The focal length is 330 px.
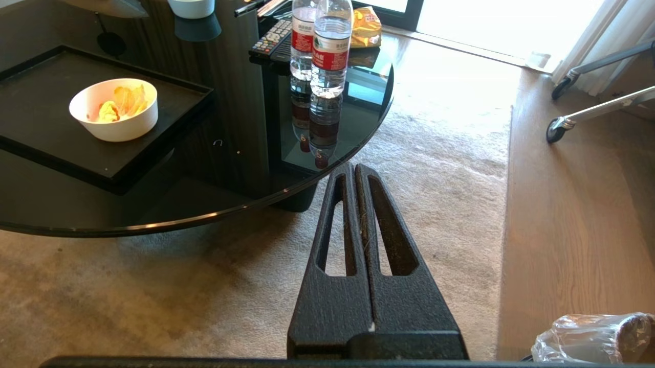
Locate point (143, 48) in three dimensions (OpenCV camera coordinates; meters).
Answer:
(-0.408, -0.300, 0.708)

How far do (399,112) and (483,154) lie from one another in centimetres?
36.8

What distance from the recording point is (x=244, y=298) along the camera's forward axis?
805 millimetres

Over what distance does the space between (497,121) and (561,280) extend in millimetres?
714

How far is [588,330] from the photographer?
0.595 metres

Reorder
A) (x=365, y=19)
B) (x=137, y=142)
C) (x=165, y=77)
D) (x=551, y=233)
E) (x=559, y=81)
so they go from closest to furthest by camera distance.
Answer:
1. (x=137, y=142)
2. (x=165, y=77)
3. (x=365, y=19)
4. (x=551, y=233)
5. (x=559, y=81)

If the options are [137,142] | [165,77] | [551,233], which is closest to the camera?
[137,142]

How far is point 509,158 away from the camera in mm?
1247

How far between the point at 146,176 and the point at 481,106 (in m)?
1.400

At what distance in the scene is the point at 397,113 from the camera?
4.486ft

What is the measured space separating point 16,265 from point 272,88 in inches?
31.29

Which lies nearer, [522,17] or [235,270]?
[235,270]

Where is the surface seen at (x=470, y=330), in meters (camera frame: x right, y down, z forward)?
(0.341, 0.354, 0.798)

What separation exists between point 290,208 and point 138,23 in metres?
0.610

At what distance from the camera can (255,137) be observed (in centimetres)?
54.8

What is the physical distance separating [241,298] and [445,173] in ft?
2.596

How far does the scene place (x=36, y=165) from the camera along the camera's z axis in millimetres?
463

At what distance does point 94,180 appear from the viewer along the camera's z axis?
0.456 metres

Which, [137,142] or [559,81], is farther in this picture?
[559,81]

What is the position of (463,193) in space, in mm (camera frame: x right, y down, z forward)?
(447, 27, 1106)

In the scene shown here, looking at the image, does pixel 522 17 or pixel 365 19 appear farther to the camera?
pixel 522 17

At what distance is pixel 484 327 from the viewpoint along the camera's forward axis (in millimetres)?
808

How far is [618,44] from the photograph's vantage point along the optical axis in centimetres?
142.0
